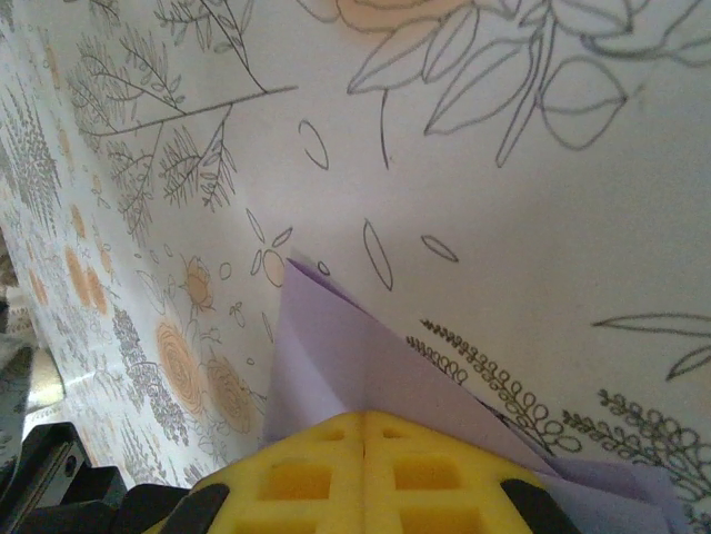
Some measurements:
Operator: If I'm looking through this camera, how far away is the spot at pixel column 221, row 124? No need to be exact.
Robot: roughly 10 cm
Operator: So how far away from us is the spot at pixel column 353, row 352 in this picture? No need to be exact.
Robot: roughly 9 cm
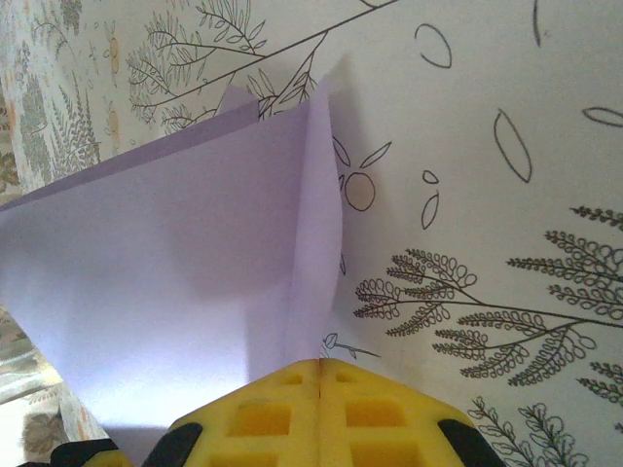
Operator: If I'm looking through this camera, how far away is the spot at pixel column 321, row 353? No need to be exact.
Robot: roughly 11 cm
Operator: So how far away from us is the spot at pixel column 231, row 386 in this picture? No need to be exact.
Robot: roughly 12 cm
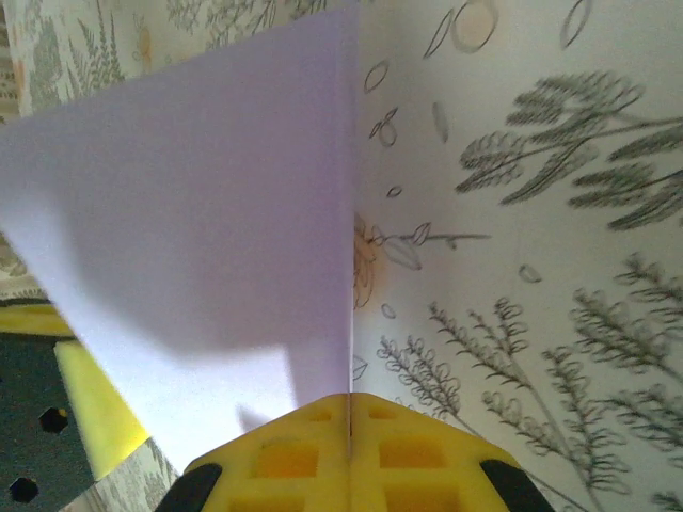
Operator: If I'm looking through this camera, how far away is the spot at pixel column 364, row 369? No need to be exact.
Robot: roughly 12 cm
Operator: So how far away from us is the spot at pixel column 448, row 225 in this picture? No need to be exact.
Robot: roughly 9 cm
